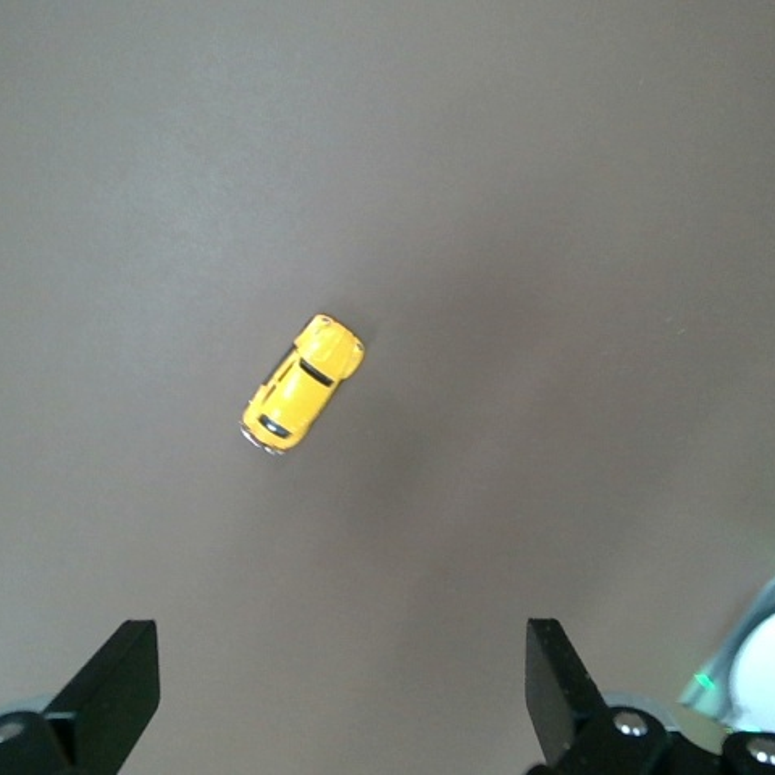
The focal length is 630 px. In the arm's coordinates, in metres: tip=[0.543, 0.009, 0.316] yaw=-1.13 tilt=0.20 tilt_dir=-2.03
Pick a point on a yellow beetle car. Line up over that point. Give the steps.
Yellow beetle car: at (325, 354)
Spot straight below the gripper: (317, 386)
Gap right in the image ≈ 0.007 m
Gap up in the image ≈ 0.022 m
Image right, in the arm's axes = (cos(yaw), sin(yaw)) = (cos(-1.13), sin(-1.13)) = (0.427, -0.904)
Image up, in the arm's axes = (-sin(yaw), cos(yaw)) = (0.904, 0.427)
Move = gap right × image right + gap up × image up = 0.007 × (0.427, -0.904) + 0.022 × (0.904, 0.427) = (0.023, 0.003) m
New position = tip + move = (0.543, 0.009) + (0.023, 0.003) = (0.566, 0.012) m
Distance to move = √(0.023² + 0.003²) = 0.023 m
Lined up to begin with (within 0.02 m)? 0.023 ≥ 0.02, so no
